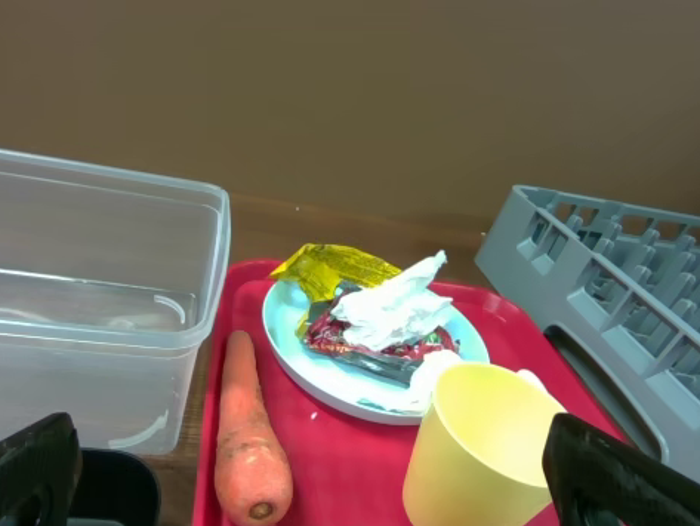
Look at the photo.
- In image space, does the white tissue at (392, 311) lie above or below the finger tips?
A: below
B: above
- B
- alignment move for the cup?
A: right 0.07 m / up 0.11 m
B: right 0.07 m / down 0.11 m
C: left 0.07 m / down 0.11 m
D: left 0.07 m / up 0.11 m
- B
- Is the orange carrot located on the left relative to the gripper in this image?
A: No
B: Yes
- B
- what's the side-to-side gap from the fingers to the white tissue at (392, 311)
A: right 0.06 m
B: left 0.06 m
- A
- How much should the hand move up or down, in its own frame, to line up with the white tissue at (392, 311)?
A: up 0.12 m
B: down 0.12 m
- B
